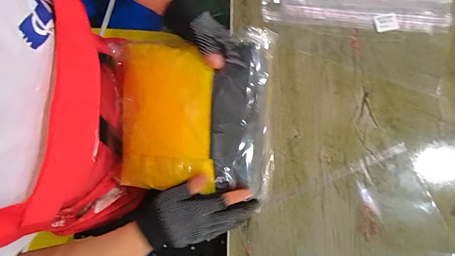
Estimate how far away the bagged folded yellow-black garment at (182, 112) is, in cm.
41.6
